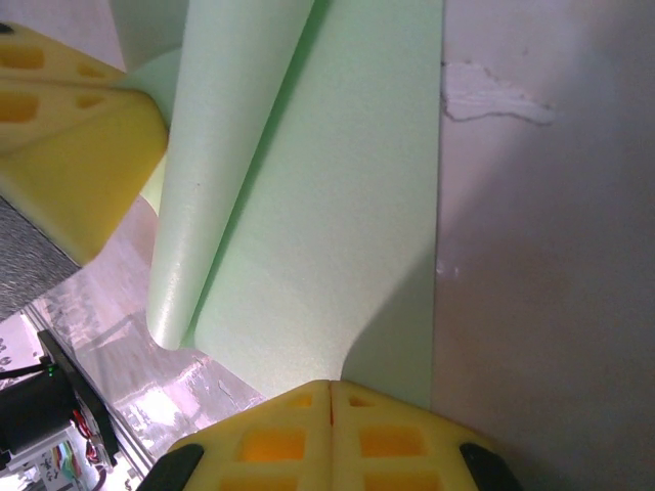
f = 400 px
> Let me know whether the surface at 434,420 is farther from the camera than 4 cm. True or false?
true
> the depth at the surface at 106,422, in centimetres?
~35.2 cm
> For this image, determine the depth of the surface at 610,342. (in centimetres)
~4.9 cm
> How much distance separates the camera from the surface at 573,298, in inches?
~2.0 in
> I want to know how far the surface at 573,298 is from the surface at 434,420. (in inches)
~1.3 in
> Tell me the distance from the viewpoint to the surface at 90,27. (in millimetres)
~126 mm
